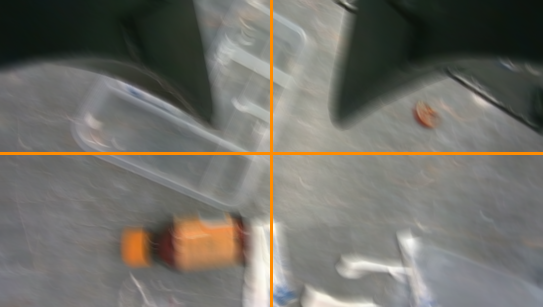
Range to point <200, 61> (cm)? 11.6 cm
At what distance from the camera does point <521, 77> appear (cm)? 41.8 cm
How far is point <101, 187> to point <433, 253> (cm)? 37.8 cm
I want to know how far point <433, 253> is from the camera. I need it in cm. 34.2 cm
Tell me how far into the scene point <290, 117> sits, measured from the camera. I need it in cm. 30.8 cm
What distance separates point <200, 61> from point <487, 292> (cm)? 45.4 cm
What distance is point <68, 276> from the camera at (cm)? 23.5 cm
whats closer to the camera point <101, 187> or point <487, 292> Point <101, 187>
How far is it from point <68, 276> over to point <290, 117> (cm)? 25.4 cm
